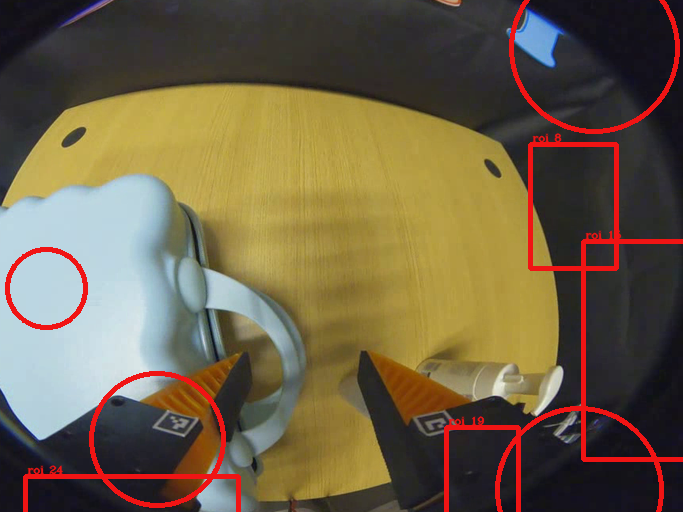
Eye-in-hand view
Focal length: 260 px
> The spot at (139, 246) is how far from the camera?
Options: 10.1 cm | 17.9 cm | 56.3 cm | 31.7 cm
10.1 cm
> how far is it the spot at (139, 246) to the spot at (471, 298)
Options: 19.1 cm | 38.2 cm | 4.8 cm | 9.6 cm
38.2 cm
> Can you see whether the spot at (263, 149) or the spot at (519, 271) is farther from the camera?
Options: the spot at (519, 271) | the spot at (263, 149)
the spot at (519, 271)
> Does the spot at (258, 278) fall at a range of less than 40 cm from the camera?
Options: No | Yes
Yes
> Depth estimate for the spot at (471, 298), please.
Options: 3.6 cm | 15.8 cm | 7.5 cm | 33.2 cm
33.2 cm
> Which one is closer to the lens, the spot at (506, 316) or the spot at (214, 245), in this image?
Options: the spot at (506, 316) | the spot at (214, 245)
the spot at (214, 245)
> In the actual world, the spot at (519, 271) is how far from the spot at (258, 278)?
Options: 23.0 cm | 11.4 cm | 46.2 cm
46.2 cm
